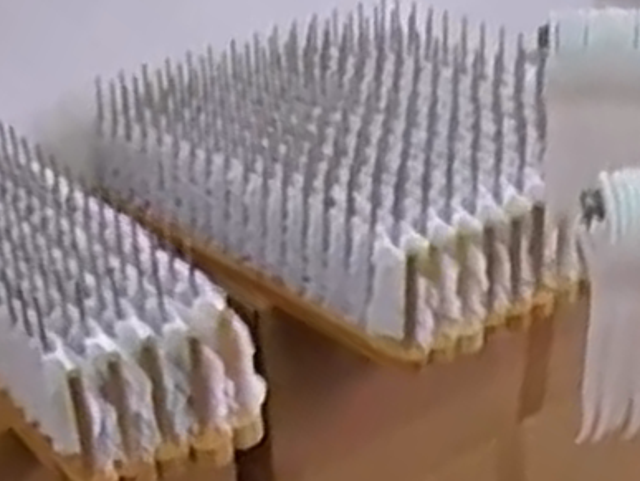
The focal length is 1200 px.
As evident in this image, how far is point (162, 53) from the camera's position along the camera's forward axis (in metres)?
1.27

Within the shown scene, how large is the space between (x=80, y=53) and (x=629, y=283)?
1.00 m

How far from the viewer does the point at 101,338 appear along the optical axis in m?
0.86

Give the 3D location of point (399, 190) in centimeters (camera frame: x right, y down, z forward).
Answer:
(6.9, -4.4, 105.9)

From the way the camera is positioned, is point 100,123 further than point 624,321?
Yes

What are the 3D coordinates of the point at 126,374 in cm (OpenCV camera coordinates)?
(-13.6, 9.4, 83.8)

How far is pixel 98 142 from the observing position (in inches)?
49.81

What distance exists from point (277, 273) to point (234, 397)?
0.24 metres

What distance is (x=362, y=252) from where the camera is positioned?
102.0cm

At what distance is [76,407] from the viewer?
83.6 centimetres

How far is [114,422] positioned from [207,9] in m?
0.59

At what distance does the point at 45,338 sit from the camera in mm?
842

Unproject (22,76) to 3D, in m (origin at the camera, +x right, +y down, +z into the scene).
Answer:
(-0.292, -0.160, 1.151)

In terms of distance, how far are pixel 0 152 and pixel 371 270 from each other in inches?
13.98

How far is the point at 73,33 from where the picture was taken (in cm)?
116.8

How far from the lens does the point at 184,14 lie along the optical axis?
50.05 inches

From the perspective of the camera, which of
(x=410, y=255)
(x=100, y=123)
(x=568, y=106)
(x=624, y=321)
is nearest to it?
(x=624, y=321)

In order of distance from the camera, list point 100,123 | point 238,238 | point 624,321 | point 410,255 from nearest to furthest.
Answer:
point 624,321 → point 410,255 → point 238,238 → point 100,123

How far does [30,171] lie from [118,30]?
234 mm

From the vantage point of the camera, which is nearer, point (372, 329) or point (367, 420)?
point (372, 329)

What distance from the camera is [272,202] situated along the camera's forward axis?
1.09 metres

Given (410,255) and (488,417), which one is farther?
(488,417)

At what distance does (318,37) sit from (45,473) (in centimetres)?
61.6
